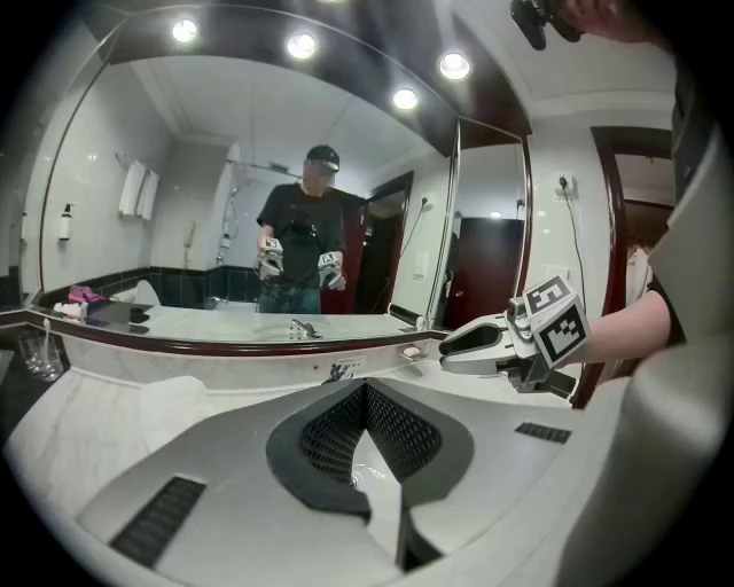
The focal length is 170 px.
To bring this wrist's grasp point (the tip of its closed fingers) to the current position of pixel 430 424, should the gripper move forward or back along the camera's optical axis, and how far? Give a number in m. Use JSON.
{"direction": "back", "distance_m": 0.053}

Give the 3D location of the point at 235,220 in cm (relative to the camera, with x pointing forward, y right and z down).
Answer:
(169.2, -152.3, -84.4)

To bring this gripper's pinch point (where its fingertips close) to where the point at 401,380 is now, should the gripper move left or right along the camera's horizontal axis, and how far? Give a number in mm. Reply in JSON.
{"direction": "right", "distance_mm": 118}

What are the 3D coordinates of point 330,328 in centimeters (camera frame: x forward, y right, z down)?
(87.7, -17.2, 19.3)

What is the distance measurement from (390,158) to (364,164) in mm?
285

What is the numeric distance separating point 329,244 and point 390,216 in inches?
34.97

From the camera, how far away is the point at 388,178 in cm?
147.9

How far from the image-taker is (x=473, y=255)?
1.742 m

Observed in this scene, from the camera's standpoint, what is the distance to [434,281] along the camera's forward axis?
1.005 m

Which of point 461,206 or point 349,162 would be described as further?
point 461,206

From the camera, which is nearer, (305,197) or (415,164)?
(305,197)

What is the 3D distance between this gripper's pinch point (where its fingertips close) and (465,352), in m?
0.170

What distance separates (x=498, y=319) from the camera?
223mm

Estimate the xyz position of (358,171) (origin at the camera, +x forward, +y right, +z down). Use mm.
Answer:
(1623, -59, -1283)

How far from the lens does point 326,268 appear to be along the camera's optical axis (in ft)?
2.545

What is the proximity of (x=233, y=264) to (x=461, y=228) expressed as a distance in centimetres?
283.2

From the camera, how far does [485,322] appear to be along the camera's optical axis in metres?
0.233

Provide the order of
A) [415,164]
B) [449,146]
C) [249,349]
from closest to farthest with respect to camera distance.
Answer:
[249,349] < [449,146] < [415,164]

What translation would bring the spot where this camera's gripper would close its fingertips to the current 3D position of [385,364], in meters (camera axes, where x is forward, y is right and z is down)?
(0.454, 0.067, 0.196)

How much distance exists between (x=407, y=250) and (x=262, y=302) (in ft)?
3.397

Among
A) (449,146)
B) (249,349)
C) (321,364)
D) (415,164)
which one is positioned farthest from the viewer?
(415,164)

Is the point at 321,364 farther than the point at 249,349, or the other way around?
the point at 321,364

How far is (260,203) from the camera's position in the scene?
1.794m

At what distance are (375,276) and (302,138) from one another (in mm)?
1509

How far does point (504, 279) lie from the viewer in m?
1.455

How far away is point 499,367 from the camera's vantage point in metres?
0.185

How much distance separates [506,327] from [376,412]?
0.223 m
